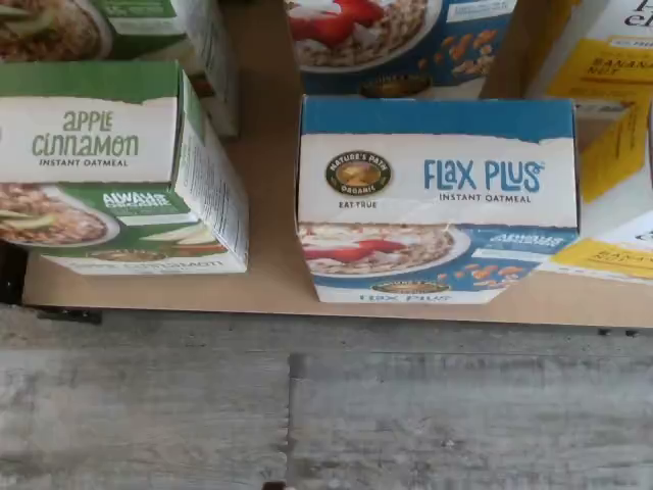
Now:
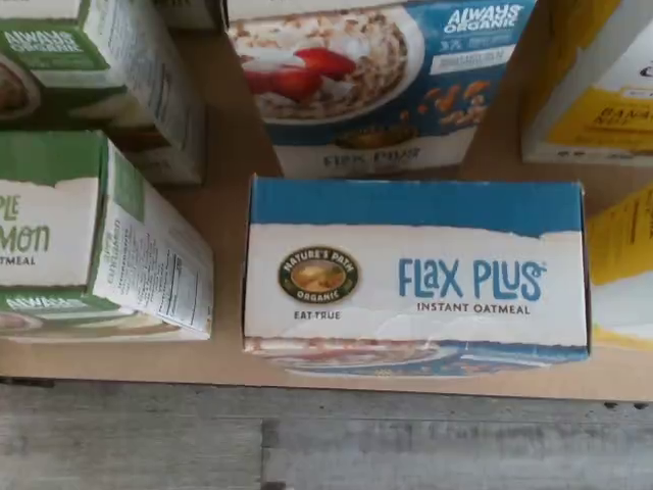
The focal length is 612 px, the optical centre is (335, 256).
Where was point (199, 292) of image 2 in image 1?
[240, 226]
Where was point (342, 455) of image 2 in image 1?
[361, 385]
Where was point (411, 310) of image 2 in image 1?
[434, 200]
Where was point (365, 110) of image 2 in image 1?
[389, 58]
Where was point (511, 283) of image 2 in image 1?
[516, 178]
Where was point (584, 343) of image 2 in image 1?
[574, 225]
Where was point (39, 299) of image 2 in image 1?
[130, 194]
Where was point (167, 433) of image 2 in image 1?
[204, 365]
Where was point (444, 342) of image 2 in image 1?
[461, 225]
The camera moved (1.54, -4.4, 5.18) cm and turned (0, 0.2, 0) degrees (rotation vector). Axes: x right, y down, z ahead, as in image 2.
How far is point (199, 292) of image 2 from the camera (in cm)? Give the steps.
Match in image 1: (240, 226)
Lens distortion: small
Corrected for the turn = (240, 226) rotated by (0, -0.2, 0) degrees = (238, 226)
Shift in y = 226 − 292 = -66 px
Pixels from centre = 226 − 256 = -30 px
Depth = (focal length × move down − pixels from centre × move ahead) ÷ shift = (612 × (-4.4) − (-30) × 5.18) ÷ (-66) = (-2692.8 − (-155.4)) ÷ (-66) = -2537.4 ÷ (-66) = 38.4 cm
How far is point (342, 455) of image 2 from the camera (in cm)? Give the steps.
Match in image 1: (361, 385)
Lens distortion: small
Corrected for the turn = (361, 385) rotated by (0, -0.2, 0) degrees = (359, 385)
Shift in y = 385 − 455 = -70 px
Pixels from centre = 385 − 256 = 129 px
Depth = (focal length × move down − pixels from centre × move ahead) ÷ shift = (612 × (-4.4) − 129 × 5.18) ÷ (-70) = (-2692.8 − 668.22) ÷ (-70) = -3361.02 ÷ (-70) = 48.0 cm
